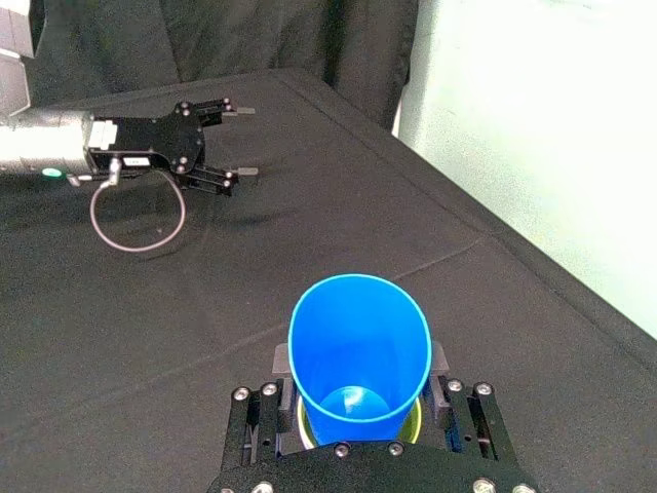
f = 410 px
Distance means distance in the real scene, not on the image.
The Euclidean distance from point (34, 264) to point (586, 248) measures 77.8 centimetres.
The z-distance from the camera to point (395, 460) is 11.9 centimetres.
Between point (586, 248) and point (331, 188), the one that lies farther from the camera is point (586, 248).
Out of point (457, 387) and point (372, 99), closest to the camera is point (457, 387).
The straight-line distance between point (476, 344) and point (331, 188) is 26.3 centimetres.
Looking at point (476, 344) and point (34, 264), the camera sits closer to point (476, 344).
